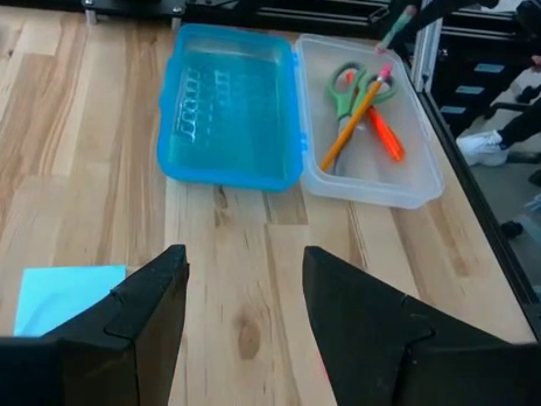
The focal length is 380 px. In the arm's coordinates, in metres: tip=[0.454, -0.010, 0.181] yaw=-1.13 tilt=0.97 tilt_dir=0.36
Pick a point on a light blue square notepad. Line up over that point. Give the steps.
Light blue square notepad: pixel (60, 289)
Where the gripper would land: (200, 386)
Error right in the image ≈ -0.110 m
Error up in the image ≈ 0.062 m
Image right, in the arm's axes = (cos(yaw), sin(yaw)) = (cos(-1.13), sin(-1.13)) = (0.427, -0.904)
Image up, in the arm's axes = (-sin(yaw), cos(yaw)) = (0.904, 0.427)
Move = error right × image right + error up × image up = -0.110 × (0.427, -0.904) + 0.062 × (0.904, 0.427) = (0.009, 0.126) m
Goal = tip + move = (0.454, -0.010) + (0.009, 0.126) = (0.463, 0.116) m
Length of the move = √(0.009² + 0.126²) = 0.126 m
Lined up before the move (within 0.02 m)? 0.126 ≥ 0.02, so no
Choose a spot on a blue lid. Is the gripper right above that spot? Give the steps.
Blue lid: pixel (229, 141)
Where the gripper would land: (200, 386)
Error right in the image ≈ 0.022 m
Error up in the image ≈ 0.230 m
Image right, in the arm's axes = (cos(yaw), sin(yaw)) = (cos(-1.13), sin(-1.13)) = (0.427, -0.904)
Image up, in the arm's axes = (-sin(yaw), cos(yaw)) = (0.904, 0.427)
Move = error right × image right + error up × image up = 0.022 × (0.427, -0.904) + 0.230 × (0.904, 0.427) = (0.217, 0.078) m
Goal = tip + move = (0.454, -0.010) + (0.217, 0.078) = (0.671, 0.068) m
Length of the move = √(0.217² + 0.078²) = 0.231 m
Lined up (within 0.02 m)? 0.231 ≥ 0.02, so no
